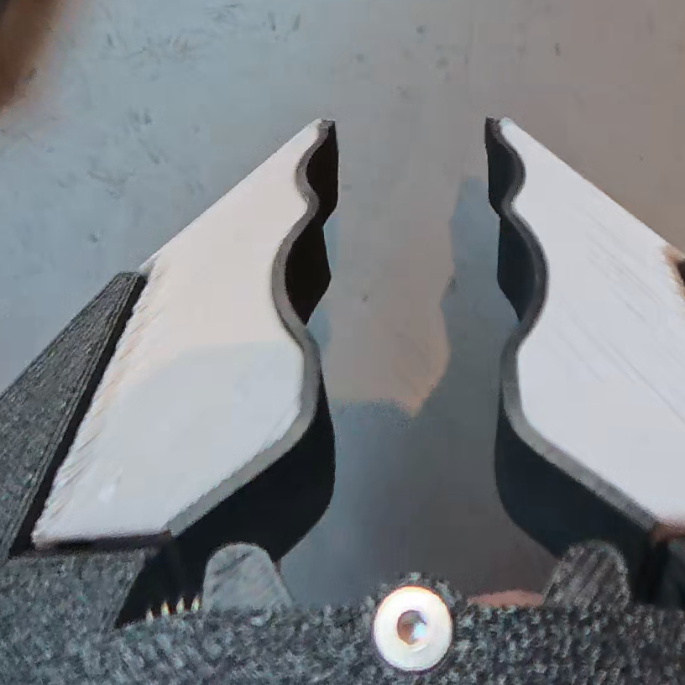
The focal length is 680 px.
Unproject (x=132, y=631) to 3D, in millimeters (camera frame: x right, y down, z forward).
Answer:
(-15, 21, 60)

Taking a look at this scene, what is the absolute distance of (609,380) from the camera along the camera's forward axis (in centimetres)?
7.7

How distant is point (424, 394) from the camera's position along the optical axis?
0.166 metres

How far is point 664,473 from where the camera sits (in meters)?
0.069

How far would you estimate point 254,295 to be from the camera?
9.1 cm

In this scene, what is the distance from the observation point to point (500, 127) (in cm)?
13.3

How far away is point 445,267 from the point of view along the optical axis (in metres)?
0.171

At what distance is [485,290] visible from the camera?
0.168 metres

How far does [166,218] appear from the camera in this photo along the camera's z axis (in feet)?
0.606

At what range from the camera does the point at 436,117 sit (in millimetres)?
179
